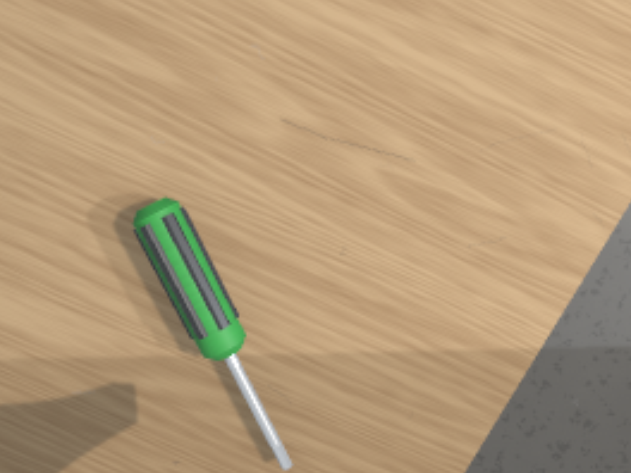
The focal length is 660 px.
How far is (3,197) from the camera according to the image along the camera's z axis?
21.8 centimetres

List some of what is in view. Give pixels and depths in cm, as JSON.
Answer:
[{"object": "screwdriver", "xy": [199, 297], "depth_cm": 20.6}]

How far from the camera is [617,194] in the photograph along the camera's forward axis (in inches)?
8.46

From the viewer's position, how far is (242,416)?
23.0cm

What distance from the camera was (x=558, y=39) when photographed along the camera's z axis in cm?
20.8

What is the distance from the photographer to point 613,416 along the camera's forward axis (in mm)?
228

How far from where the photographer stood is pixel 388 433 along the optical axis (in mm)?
230

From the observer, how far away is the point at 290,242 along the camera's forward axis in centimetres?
21.9
